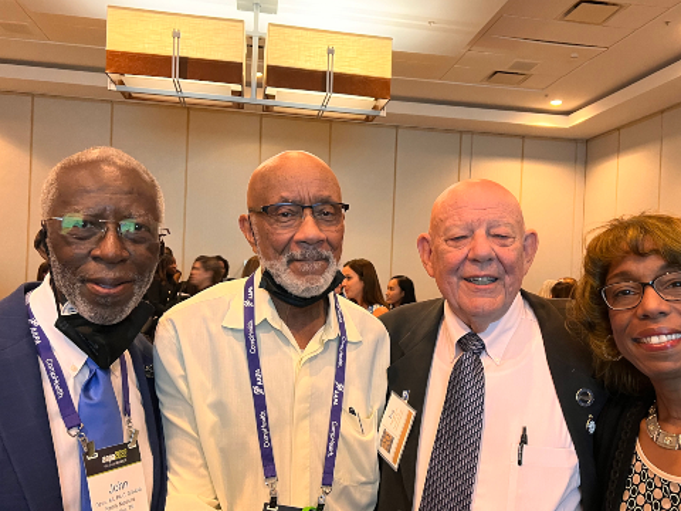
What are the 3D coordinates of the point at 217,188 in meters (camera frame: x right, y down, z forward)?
(-1.94, -1.06, 9.61)

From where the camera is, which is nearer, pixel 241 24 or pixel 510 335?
pixel 510 335

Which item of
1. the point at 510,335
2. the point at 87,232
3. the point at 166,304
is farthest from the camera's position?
the point at 166,304

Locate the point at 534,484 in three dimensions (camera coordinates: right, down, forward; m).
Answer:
(0.58, 0.68, 1.71)

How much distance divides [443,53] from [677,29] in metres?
2.44

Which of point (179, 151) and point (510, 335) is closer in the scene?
point (510, 335)

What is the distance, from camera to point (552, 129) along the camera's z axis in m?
9.68

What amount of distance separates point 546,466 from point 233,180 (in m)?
8.47

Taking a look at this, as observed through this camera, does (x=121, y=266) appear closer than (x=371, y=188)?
Yes

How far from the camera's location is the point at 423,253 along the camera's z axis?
2.24 metres

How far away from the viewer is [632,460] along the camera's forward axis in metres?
1.67

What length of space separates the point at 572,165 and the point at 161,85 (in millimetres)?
7694

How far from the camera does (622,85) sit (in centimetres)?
806

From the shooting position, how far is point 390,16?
5.51 m

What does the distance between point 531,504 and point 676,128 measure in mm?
7895

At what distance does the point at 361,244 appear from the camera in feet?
32.3

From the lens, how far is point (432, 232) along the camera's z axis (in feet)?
6.98

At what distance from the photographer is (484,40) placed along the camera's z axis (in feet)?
21.8

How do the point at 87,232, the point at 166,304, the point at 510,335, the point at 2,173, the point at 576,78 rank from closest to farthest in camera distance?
the point at 87,232
the point at 510,335
the point at 166,304
the point at 576,78
the point at 2,173

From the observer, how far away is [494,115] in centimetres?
943

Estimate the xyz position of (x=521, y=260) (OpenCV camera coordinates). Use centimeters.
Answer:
(61, 2, 196)

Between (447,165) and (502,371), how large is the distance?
858 cm

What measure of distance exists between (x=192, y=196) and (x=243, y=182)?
828 mm
